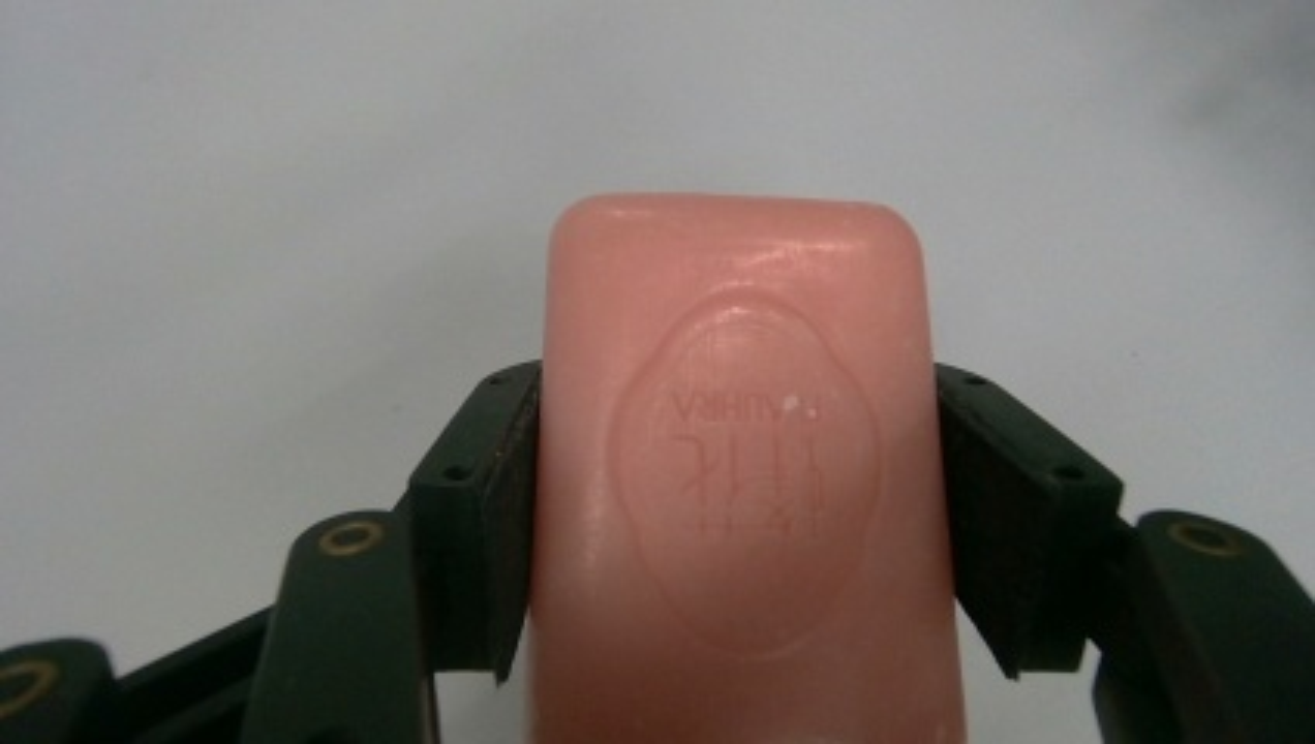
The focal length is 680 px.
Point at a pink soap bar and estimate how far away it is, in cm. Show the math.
Pixel: (742, 596)
Endpoints: (541, 469), (938, 469)
Size in pixels = 938 - 541 = 397 px
Physical size ≈ 4.9 cm
Depth = focal length · physical size / size in pixels = 680 · 4.9 / 397 = 8.4 cm
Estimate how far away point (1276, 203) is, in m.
0.178
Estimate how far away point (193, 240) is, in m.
0.155
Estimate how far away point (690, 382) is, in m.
0.082
